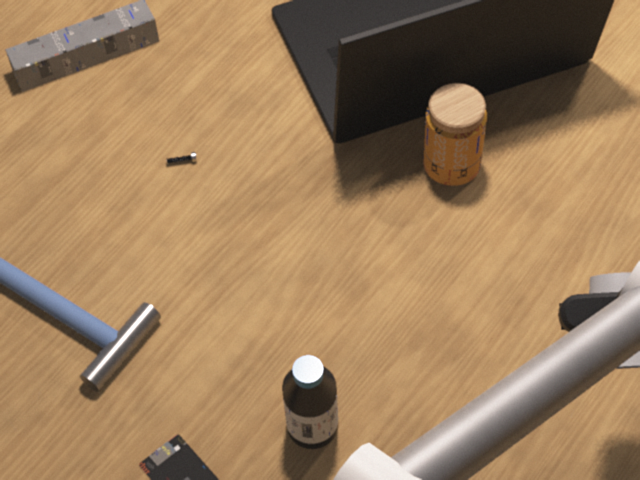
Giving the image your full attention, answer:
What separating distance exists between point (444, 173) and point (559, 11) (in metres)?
0.229

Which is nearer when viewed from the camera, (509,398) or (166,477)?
(509,398)

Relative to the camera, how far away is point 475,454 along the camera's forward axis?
2.847 feet

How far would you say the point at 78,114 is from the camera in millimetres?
1671

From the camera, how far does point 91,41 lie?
5.506 feet

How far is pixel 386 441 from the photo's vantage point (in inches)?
55.80

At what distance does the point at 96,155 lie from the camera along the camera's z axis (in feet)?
5.365

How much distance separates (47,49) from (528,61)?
1.969ft

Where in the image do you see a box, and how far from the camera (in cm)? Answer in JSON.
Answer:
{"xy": [82, 45], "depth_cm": 167.6}

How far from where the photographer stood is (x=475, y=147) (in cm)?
153.6

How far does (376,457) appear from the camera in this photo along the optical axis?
84.1 centimetres

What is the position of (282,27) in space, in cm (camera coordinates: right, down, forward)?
(-4.9, -27.5, 172.3)

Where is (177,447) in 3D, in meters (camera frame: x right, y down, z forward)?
(-0.152, 0.222, 1.420)

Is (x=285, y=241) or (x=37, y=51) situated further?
(x=37, y=51)

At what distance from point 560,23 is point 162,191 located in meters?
0.514

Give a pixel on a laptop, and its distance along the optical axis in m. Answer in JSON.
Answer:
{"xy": [427, 51], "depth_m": 1.510}

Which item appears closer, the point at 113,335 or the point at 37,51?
the point at 113,335

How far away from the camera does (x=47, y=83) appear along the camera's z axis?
5.577 feet

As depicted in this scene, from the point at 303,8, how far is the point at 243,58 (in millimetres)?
107
